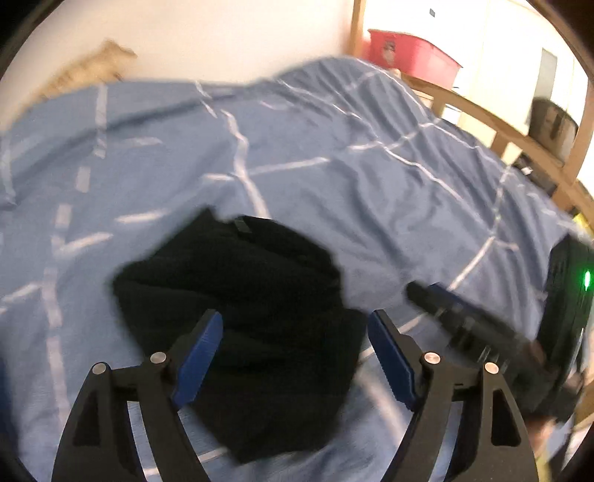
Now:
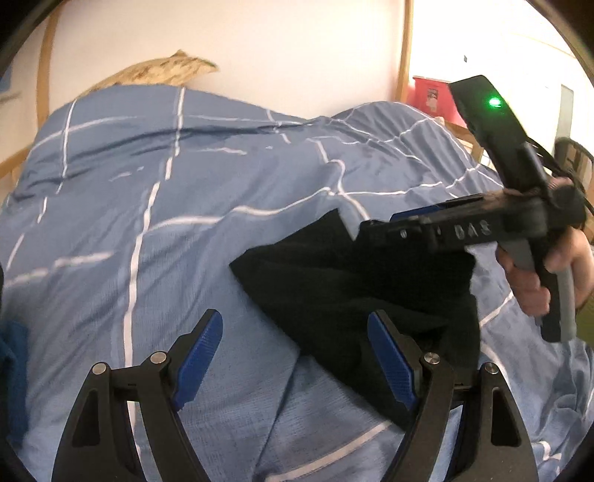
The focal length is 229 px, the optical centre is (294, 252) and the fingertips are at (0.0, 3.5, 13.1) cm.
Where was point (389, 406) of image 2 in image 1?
[228, 434]
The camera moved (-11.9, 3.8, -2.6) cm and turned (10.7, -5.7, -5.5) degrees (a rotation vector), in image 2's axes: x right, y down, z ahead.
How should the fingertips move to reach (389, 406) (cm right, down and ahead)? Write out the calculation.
Same point in image 1: (228, 434)
Lens distortion: too large to triangulate
Estimated depth: about 12.1 cm
Right of the camera: about 6.5 cm
Down from the camera: about 10.5 cm
Offset = (right, down, depth) - fingertips = (6.5, 10.5, 12.1) - (0.0, 3.5, 13.1) = (6.5, 7.0, -1.0) cm
If I closed now, would that point be between the fingertips? no
